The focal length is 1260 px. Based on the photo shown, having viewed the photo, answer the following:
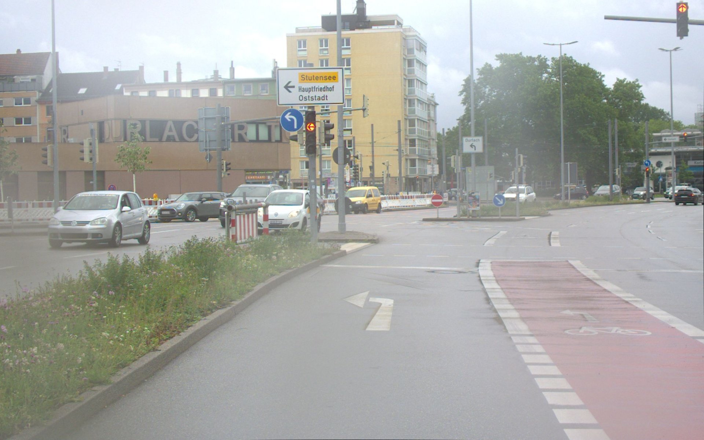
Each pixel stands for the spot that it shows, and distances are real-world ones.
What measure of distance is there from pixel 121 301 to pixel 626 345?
5.01 meters

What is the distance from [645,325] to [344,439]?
23.9ft

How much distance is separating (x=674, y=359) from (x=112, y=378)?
5.21 m

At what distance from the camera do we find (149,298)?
1271cm

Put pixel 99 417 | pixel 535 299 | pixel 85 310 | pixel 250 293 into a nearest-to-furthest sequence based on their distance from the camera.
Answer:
pixel 99 417
pixel 85 310
pixel 250 293
pixel 535 299

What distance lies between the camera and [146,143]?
233ft

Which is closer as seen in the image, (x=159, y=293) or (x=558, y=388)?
(x=558, y=388)

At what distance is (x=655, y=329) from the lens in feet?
45.5

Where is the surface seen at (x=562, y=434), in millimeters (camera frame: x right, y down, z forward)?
(1324, 1353, 7813)

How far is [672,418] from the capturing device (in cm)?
849

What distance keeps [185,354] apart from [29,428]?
150 inches

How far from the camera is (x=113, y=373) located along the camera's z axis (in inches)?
362

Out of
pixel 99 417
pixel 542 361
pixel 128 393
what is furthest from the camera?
pixel 542 361

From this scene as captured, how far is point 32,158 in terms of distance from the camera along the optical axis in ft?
245

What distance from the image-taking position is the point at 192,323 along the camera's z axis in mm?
12652

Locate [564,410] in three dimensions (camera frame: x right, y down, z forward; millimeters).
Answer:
(1482, 1337, 8654)

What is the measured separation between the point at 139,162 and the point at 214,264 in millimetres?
55615

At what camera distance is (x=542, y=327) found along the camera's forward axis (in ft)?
45.1

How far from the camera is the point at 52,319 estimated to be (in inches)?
447

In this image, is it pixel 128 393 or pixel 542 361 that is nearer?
pixel 128 393

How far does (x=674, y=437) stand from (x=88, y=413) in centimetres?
366

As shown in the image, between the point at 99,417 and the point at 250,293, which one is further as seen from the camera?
the point at 250,293

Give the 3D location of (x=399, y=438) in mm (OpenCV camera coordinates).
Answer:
(304, 1366, 7740)
